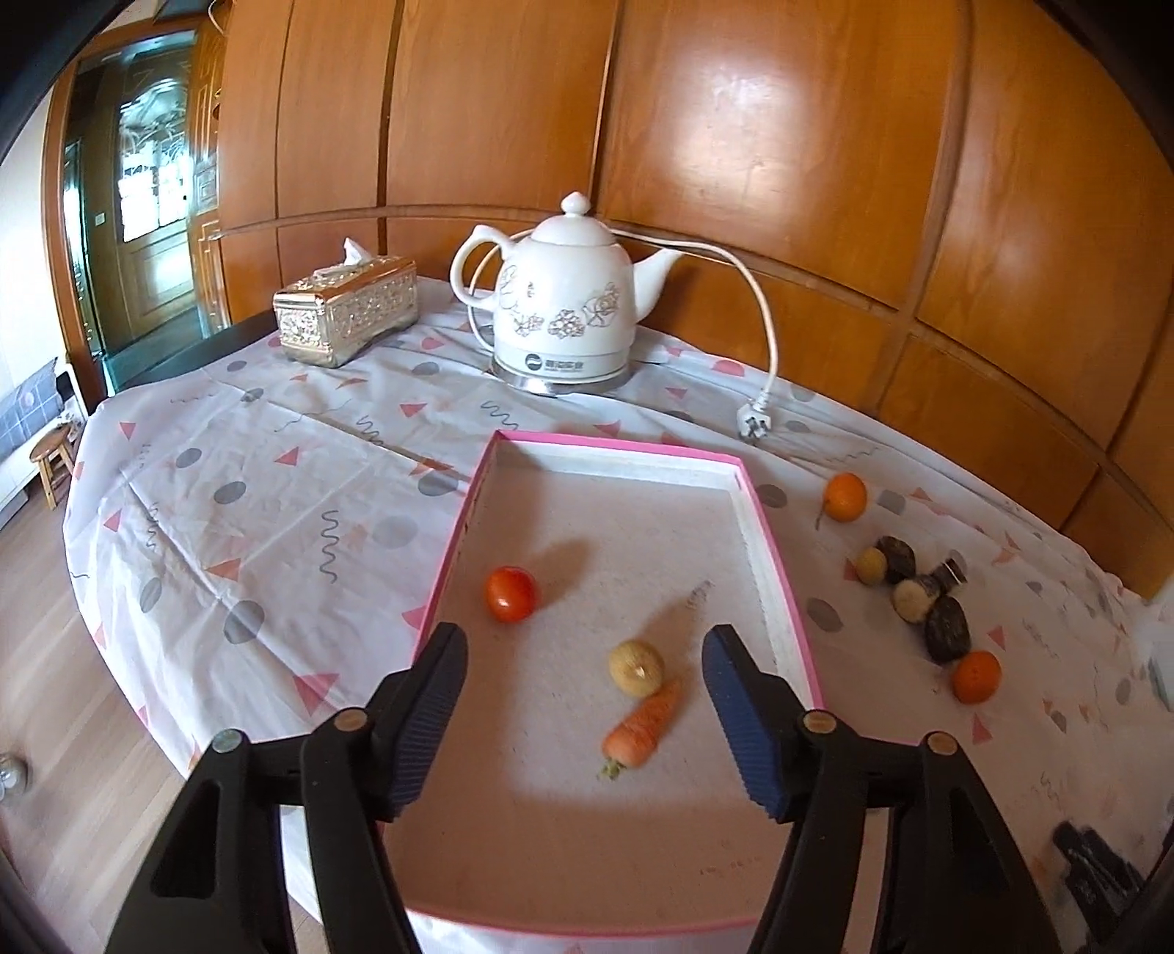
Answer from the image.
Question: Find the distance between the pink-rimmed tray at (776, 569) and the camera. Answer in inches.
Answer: approx. 9.8 in

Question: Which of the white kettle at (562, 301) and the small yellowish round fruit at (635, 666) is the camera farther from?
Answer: the white kettle

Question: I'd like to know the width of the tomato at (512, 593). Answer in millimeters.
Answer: approx. 27 mm

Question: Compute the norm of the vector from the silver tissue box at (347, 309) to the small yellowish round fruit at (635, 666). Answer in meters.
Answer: approx. 0.487 m

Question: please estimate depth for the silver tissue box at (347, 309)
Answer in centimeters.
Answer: approx. 43.3 cm

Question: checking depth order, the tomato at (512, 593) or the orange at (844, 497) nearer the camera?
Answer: the tomato

